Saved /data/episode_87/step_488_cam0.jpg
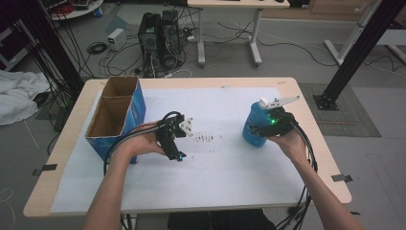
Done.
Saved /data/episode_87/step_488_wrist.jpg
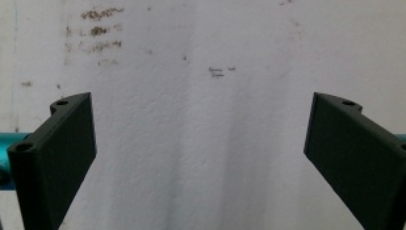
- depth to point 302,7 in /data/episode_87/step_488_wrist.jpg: 17 cm
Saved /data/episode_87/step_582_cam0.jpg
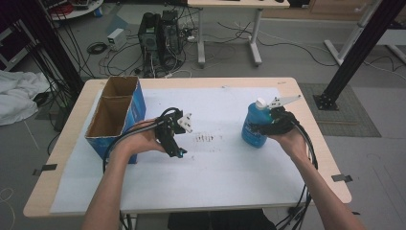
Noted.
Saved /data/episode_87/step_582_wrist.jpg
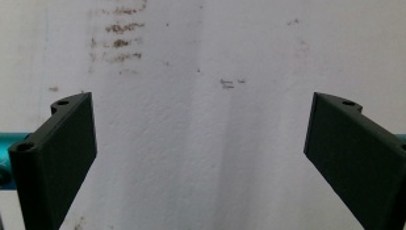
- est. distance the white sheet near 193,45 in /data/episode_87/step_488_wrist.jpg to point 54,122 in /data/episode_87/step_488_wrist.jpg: 11 cm
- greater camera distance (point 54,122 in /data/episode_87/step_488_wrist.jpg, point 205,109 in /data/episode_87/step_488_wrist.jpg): point 205,109 in /data/episode_87/step_488_wrist.jpg
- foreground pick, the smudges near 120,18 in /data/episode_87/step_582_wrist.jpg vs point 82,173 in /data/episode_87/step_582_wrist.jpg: point 82,173 in /data/episode_87/step_582_wrist.jpg
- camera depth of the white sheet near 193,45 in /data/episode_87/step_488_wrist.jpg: 17 cm
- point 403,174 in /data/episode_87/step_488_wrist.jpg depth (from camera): 7 cm
